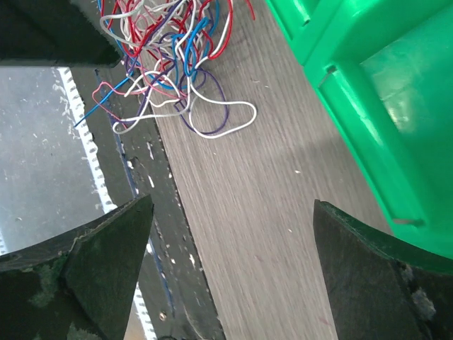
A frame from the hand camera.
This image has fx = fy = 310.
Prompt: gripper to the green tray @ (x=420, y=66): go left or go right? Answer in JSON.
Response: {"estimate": "right"}

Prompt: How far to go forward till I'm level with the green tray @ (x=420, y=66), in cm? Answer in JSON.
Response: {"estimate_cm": 7.9}

